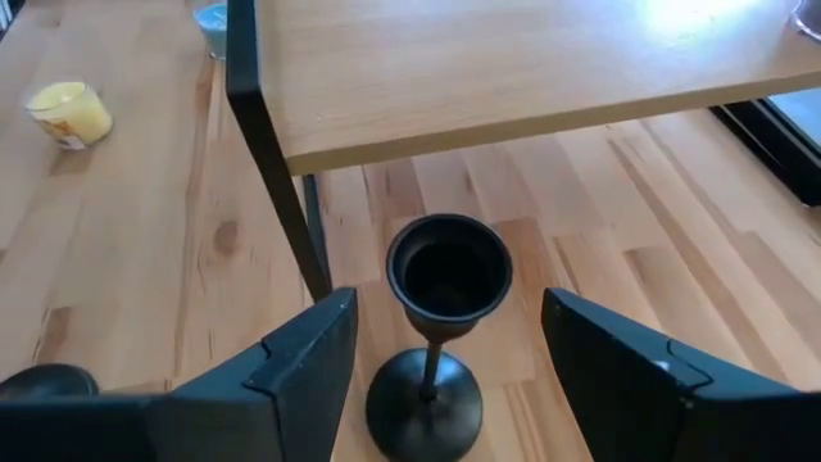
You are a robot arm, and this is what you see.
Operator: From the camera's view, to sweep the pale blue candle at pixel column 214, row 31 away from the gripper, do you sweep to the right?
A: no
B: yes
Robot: A: no
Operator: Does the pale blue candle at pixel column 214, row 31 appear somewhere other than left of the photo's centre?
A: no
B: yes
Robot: A: no
